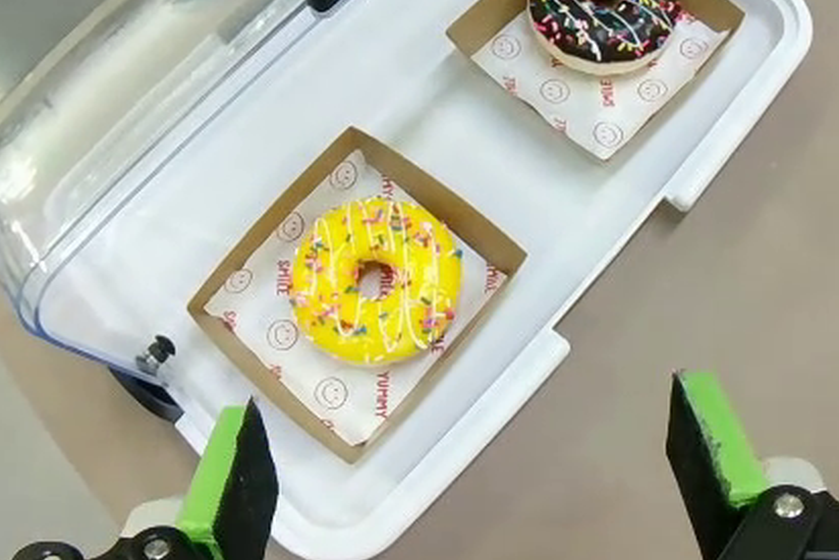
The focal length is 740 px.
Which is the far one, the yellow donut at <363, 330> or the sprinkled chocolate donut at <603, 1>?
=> sprinkled chocolate donut
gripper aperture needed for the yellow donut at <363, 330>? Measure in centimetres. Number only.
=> 8.9
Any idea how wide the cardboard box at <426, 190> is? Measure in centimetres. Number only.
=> 13.5
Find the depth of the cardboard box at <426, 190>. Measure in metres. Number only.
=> 0.414
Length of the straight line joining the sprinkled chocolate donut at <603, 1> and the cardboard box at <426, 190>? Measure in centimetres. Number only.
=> 16.0
